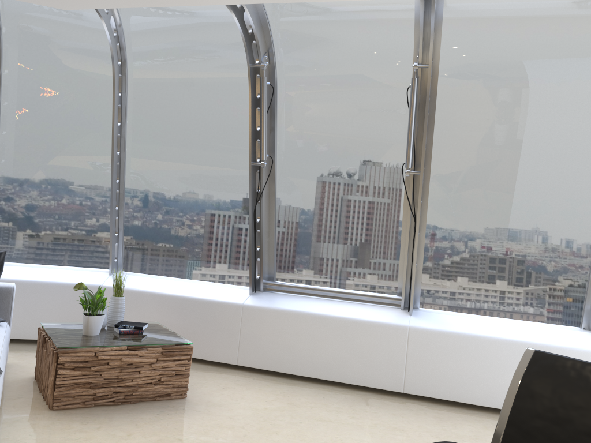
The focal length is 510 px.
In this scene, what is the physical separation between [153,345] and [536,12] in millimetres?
3798

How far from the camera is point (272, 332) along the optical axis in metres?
4.74

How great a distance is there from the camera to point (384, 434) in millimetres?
3544

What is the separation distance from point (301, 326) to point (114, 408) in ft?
5.79

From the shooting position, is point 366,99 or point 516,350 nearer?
point 516,350

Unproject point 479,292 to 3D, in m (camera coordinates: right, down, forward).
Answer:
(1.70, 0.66, 4.73)

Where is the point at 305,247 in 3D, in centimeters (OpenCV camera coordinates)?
(9, 26, 511)

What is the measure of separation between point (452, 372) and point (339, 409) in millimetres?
1061

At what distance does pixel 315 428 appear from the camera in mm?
3518

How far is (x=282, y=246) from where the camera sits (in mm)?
5168

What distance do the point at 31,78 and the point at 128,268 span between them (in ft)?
7.16

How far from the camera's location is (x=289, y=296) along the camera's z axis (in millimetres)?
5001

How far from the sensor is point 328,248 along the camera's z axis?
504cm

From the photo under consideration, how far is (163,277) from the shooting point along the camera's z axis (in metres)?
5.58

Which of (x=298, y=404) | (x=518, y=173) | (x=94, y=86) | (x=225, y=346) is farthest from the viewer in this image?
(x=94, y=86)

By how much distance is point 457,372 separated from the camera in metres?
4.31

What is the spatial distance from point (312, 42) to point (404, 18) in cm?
83

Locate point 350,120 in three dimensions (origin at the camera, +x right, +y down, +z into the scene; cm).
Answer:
(50, -93, 470)

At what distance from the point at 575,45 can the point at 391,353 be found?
114 inches

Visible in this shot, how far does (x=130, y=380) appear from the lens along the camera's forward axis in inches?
144

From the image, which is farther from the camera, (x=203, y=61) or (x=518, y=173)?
(x=203, y=61)

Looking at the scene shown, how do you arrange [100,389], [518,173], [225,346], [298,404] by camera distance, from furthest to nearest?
1. [225,346]
2. [518,173]
3. [298,404]
4. [100,389]
